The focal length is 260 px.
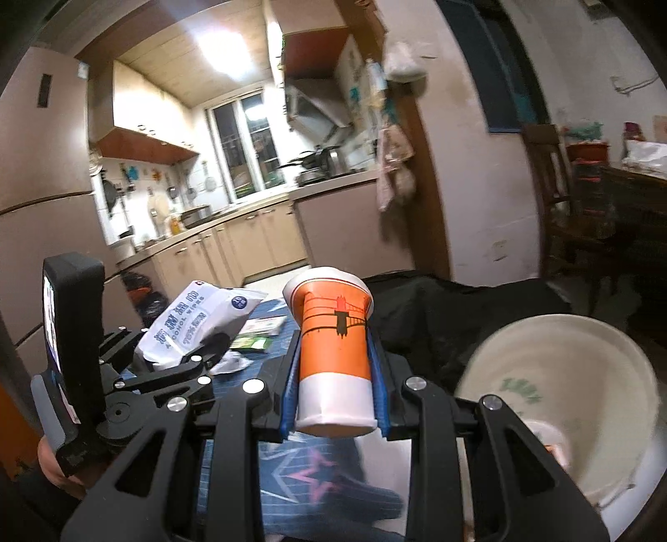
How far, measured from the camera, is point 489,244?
103.0 cm

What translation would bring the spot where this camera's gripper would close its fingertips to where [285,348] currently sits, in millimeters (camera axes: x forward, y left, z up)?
(334, 97, -103)

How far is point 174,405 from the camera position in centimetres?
6.2

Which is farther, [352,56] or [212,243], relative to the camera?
[212,243]

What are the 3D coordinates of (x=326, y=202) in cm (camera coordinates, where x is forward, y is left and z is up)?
(114.0, 4.4, 33.0)

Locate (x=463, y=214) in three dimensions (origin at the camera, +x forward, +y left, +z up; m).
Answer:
(0.959, -0.537, 0.254)

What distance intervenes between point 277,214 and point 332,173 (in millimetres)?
1272

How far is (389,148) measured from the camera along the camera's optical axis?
929mm

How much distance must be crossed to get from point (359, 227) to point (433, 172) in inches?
17.61

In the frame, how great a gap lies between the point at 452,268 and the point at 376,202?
1.529 ft

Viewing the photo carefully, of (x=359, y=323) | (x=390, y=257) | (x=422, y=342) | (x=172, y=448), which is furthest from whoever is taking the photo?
(x=390, y=257)

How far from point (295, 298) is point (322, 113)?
1.888 metres

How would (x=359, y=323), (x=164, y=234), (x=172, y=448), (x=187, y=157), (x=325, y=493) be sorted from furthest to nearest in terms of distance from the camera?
(x=187, y=157)
(x=164, y=234)
(x=325, y=493)
(x=359, y=323)
(x=172, y=448)

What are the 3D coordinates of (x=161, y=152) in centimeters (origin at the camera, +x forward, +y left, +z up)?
(181.1, 167.3, 117.2)

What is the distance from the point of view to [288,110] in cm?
200.0

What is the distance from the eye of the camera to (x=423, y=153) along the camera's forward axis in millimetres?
861

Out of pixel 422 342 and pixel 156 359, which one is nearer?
pixel 156 359

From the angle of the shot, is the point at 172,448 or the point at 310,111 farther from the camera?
the point at 310,111

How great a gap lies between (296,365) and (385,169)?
0.999 metres

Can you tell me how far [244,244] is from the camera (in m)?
2.605

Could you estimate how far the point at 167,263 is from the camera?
1.214 meters

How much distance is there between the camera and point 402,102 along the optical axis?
2.618 feet

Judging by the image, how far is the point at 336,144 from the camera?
2025mm

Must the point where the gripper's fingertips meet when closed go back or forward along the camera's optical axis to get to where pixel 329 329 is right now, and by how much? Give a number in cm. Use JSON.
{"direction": "back", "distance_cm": 2.6}

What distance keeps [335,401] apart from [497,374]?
309mm

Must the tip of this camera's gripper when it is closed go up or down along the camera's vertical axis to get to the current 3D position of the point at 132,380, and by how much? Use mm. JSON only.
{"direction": "down", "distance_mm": 30}

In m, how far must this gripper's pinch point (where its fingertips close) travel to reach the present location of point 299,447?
0.214
